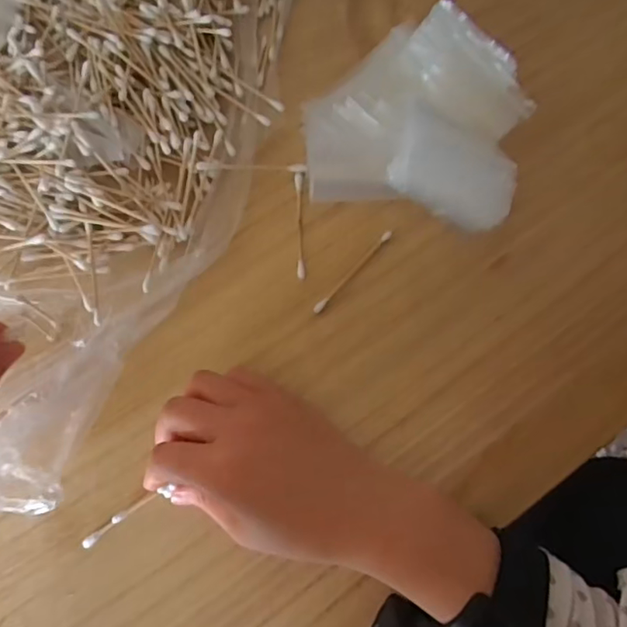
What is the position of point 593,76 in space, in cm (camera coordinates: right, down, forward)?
(19.4, -16.5, 37.9)

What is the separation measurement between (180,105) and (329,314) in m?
0.170

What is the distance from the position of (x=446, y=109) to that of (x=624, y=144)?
0.413ft

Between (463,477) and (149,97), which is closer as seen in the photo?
(463,477)

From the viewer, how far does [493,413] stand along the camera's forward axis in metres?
0.332

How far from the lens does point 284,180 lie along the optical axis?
0.363m

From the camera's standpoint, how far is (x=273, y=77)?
38.0 cm

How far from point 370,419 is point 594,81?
0.919 ft

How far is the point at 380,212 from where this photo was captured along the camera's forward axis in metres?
0.357

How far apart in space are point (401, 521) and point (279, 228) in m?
0.194

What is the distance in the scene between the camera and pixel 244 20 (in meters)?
0.385

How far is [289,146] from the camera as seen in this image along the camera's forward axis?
0.371 meters

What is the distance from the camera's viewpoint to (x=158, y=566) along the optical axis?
0.315 meters

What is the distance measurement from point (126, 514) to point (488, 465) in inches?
8.44

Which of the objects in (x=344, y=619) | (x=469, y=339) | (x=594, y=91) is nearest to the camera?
(x=344, y=619)

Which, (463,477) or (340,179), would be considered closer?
(463,477)

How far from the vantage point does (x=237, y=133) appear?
36.7cm

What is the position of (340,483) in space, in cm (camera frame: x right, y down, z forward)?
(1.3, 8.1, 26.0)

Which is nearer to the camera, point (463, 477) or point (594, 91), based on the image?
point (463, 477)

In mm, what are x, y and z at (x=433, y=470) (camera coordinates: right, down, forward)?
(70, 92, 321)

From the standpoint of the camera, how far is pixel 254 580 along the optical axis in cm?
31.0

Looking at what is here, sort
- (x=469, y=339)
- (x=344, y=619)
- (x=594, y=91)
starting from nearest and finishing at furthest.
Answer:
(x=344, y=619)
(x=469, y=339)
(x=594, y=91)

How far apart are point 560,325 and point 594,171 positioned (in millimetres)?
109
